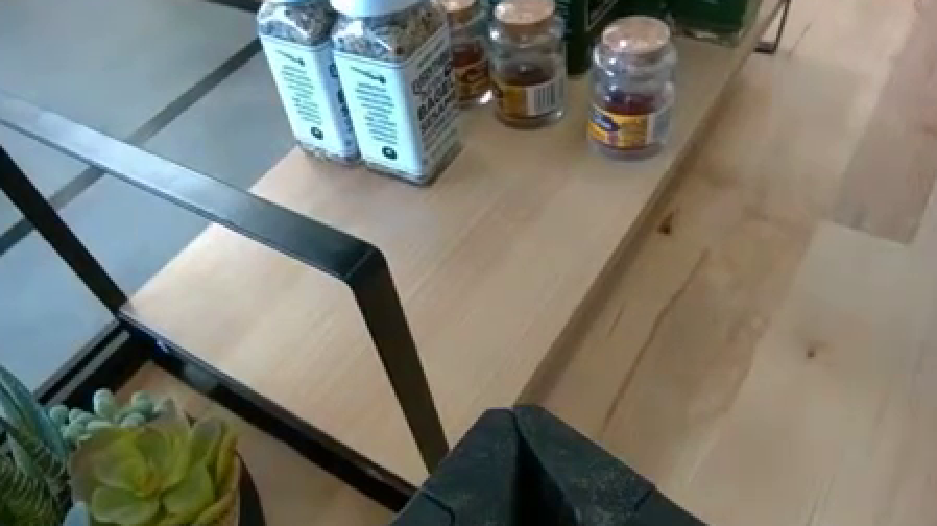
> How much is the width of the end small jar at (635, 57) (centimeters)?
roughly 3.9 centimeters
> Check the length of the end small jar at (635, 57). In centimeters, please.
roughly 6.6 centimeters
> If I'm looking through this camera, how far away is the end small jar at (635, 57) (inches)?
roughly 12.1 inches
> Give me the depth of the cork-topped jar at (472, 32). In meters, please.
roughly 0.357 meters
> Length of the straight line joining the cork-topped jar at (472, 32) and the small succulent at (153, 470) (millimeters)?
roughly 266 millimeters
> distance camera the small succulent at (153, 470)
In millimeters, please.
roughly 237 millimeters
